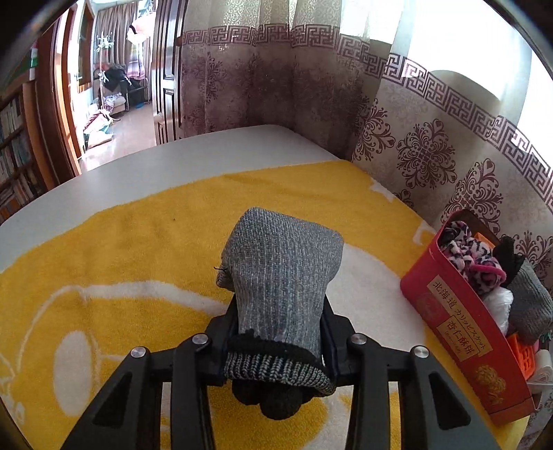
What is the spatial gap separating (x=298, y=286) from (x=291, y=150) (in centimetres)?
32.5

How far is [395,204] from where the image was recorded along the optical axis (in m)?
0.279

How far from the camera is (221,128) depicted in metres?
0.455

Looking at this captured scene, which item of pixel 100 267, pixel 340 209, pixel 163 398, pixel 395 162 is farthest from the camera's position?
pixel 395 162

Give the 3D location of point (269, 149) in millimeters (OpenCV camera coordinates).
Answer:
(-20, -167, 348)

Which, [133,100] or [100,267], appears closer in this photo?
[100,267]

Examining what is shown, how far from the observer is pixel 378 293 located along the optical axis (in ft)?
0.571

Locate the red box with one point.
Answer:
[460,343]

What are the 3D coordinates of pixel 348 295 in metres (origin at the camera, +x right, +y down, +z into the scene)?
(0.058, 0.044, 0.170)

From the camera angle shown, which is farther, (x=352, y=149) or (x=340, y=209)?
(x=352, y=149)

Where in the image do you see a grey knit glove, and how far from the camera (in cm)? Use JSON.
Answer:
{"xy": [279, 269], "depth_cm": 9.2}

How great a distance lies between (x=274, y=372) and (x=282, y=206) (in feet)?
0.637

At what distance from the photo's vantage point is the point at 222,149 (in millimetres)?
330

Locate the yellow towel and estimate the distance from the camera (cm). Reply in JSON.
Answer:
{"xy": [137, 234], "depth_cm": 18.2}

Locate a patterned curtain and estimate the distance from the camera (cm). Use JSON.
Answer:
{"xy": [415, 145], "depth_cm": 28.8}

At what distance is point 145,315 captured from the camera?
13.2 cm

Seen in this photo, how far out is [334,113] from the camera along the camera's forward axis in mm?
342

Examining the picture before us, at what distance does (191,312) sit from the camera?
142mm

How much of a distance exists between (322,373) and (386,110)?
33.5cm

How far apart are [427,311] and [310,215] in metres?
0.158

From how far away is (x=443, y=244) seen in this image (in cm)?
18.2
